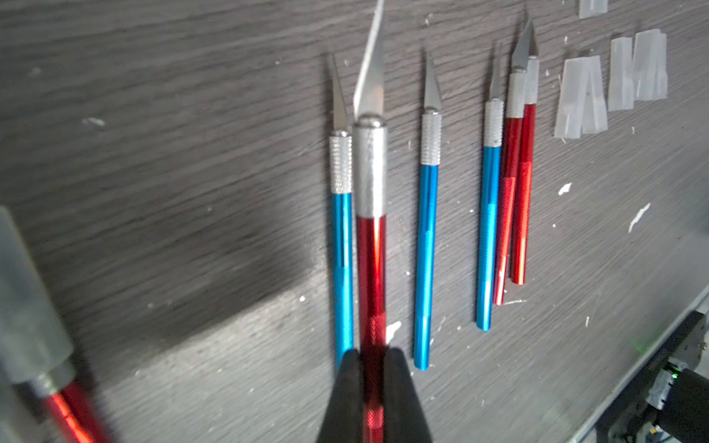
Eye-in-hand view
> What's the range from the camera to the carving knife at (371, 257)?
About 0.080 meters
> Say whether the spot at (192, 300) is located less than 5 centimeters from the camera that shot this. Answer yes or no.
No
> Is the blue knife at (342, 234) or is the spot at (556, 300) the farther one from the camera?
The spot at (556, 300)
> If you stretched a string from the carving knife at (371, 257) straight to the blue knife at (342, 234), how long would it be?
About 0.040 meters
